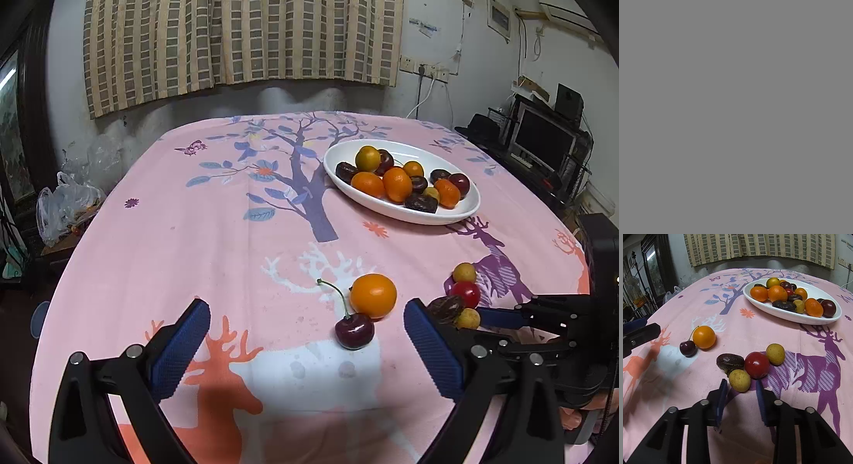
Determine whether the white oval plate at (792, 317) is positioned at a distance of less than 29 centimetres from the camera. Yes
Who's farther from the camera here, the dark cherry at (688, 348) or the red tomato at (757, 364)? The dark cherry is further away.
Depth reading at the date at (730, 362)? About 12.2 centimetres from the camera.
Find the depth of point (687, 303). 31.5 centimetres.
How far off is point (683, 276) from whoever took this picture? The depth is 112.4 centimetres.
